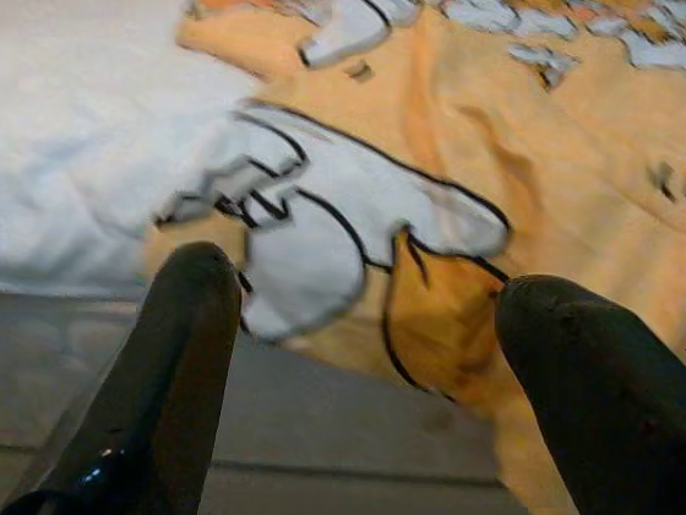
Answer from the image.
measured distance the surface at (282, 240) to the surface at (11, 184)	0.220 m
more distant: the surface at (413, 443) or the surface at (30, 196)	The surface at (413, 443)
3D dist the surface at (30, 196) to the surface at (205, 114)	0.152 m
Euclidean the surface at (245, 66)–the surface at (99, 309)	0.274 m
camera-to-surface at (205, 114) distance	0.426 m
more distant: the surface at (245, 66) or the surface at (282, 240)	The surface at (245, 66)
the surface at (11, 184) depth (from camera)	0.378 m
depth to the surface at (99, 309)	0.388 m
